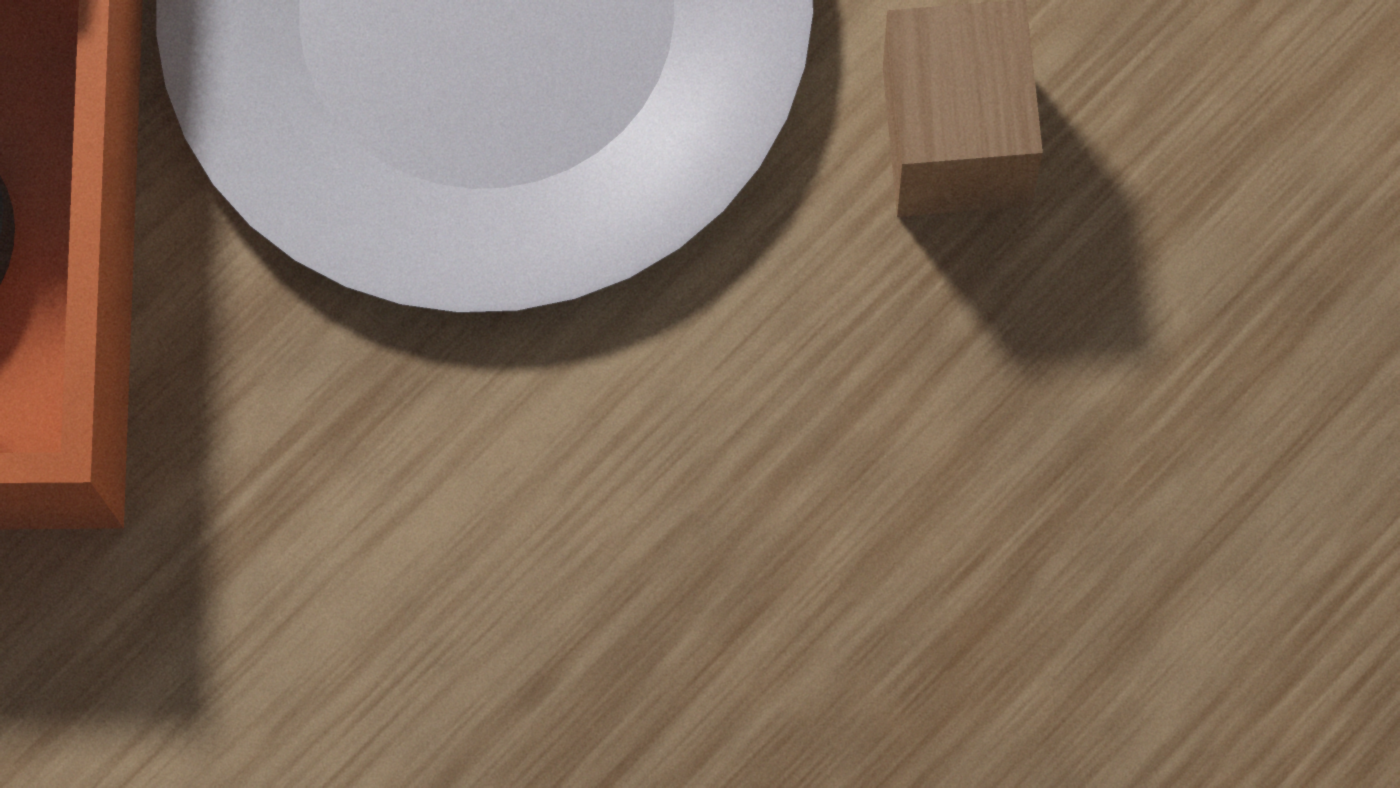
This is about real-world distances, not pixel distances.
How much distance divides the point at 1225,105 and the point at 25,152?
47.8 cm

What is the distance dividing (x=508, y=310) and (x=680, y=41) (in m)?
0.134

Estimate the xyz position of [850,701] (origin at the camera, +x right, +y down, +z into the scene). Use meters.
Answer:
(0.058, 0.118, 1.474)

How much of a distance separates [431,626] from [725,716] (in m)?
0.119

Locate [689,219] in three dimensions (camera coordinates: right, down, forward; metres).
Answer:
(-0.004, -0.068, 1.507)

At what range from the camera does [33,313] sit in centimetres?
151.8

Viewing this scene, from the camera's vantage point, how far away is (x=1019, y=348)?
1509 millimetres

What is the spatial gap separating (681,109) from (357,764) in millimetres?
288

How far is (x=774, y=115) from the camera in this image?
1.517m

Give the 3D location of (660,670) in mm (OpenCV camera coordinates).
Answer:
(-15, 106, 1479)

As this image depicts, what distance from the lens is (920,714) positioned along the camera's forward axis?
4.830ft

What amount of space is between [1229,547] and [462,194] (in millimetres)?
331

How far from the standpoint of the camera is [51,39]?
1.548 meters

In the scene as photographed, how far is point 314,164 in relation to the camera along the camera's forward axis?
1.525 metres

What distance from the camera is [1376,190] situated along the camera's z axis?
1.523m

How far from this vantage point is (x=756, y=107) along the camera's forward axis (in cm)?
152.0

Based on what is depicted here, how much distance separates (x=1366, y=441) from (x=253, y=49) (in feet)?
1.528

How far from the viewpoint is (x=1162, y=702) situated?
1472 mm
